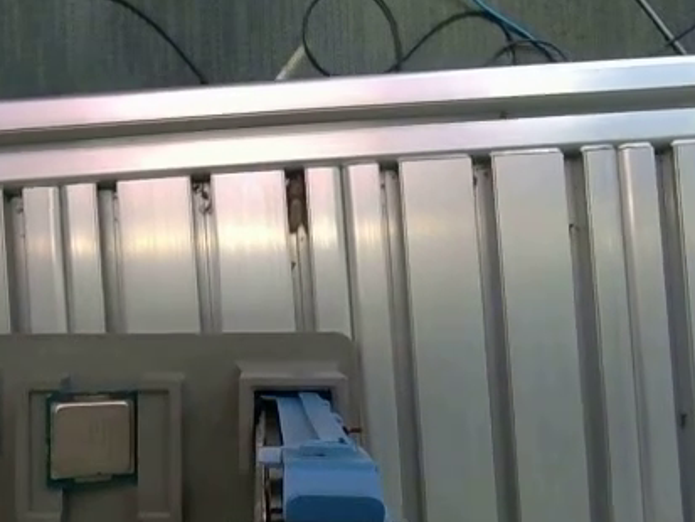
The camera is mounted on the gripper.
Find the depth of the tabletop at (546,393). Report lengths in cm. Return JSON.

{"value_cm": 29.3}

For the log: distance between the small silver chip at (93,440) and the surface at (199,61) in cm? Return JSON.

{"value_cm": 98.4}

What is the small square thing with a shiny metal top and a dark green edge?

A computer processor chip

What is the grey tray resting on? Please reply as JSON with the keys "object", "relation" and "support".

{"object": "grey tray", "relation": "on", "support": "slatted metal surface"}

What's the distance from my viewpoint to the surface at (47,76) in cm? Return JSON.

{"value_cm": 109.6}

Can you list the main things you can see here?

Chip, grey tray, blue part, slatted metal surface, cables

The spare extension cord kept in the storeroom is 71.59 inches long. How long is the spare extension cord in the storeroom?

71.59 inches

